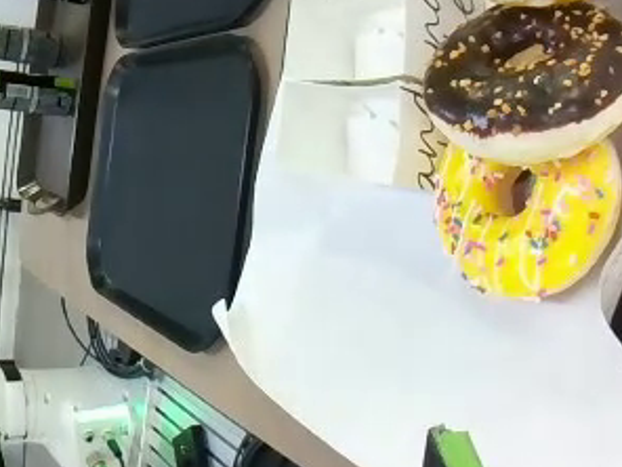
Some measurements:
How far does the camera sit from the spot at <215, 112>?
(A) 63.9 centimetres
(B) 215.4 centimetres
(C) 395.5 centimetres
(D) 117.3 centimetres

(A)

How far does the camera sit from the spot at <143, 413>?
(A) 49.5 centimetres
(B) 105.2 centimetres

(B)

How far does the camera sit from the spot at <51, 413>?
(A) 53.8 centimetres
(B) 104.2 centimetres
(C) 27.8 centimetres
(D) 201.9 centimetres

(B)

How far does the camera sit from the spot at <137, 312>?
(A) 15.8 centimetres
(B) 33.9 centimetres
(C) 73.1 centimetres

(C)

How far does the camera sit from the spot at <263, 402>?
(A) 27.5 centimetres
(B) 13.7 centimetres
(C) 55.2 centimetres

(C)

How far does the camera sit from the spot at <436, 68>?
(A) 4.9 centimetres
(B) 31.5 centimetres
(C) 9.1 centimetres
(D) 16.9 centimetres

(B)

